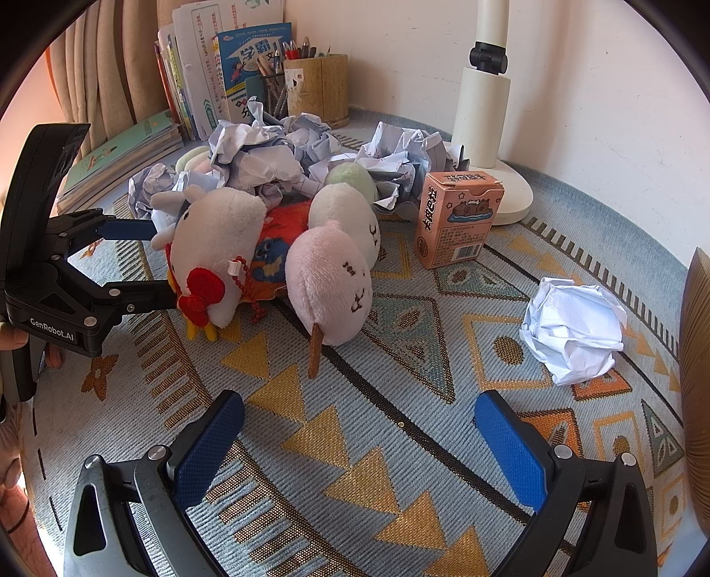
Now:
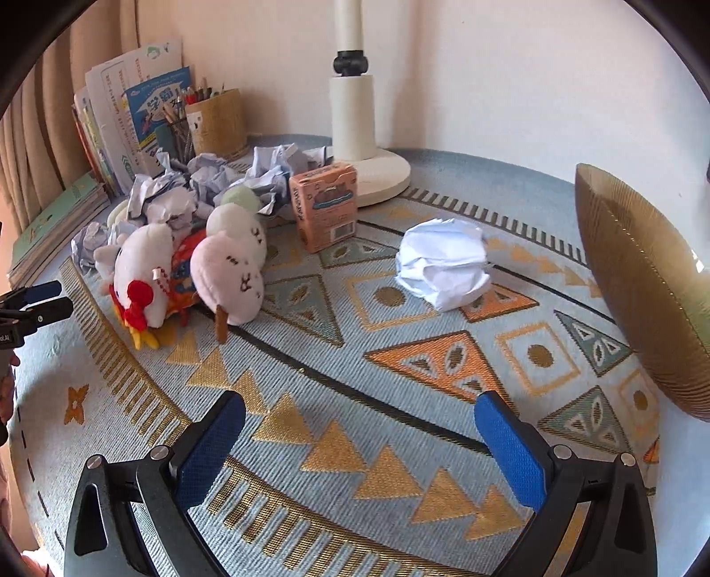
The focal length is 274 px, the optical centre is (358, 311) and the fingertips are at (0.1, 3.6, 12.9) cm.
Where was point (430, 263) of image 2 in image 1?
[573, 336]
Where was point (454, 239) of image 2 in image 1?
[599, 314]
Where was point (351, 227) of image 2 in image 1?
[476, 249]
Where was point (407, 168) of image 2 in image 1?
[530, 194]
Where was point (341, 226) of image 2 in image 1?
[467, 246]
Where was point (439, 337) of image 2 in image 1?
[548, 413]
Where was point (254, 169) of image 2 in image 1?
[373, 148]
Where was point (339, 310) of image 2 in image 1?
[454, 354]
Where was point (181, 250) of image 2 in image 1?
[266, 225]
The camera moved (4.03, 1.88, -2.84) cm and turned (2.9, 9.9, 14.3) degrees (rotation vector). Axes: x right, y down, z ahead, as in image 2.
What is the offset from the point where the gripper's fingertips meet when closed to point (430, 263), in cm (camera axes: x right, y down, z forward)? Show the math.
Match in image 1: (573, 336)
Lens distortion: too large to triangulate
Depth ≈ 13.7 cm
Right of the camera = (x − centre x) × depth / focal length = (430 − 358) × 13.7 / 274 = 3.6 cm
Down from the camera = (y − centre y) × depth / focal length = (263 − 311) × 13.7 / 274 = -2.4 cm
From the fingertips = (right, down, depth) − fingertips = (3.6, -2.4, 13.7) − (0.1, 3.6, 12.9) = (3.5, -6.0, 0.8) cm
Between the fingers? no
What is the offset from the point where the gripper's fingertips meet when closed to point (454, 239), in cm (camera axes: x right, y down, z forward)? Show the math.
Match in image 1: (599, 314)
Lens distortion: too large to triangulate
Depth ≈ 13.9 cm
Right of the camera ≈ 5.2 cm
Down from the camera ≈ -3.9 cm
From the fingertips = (right, down, depth) − fingertips = (5.2, -3.9, 13.9) − (0.1, 3.6, 12.9) = (5.1, -7.5, 1.0) cm
Between the fingers? no
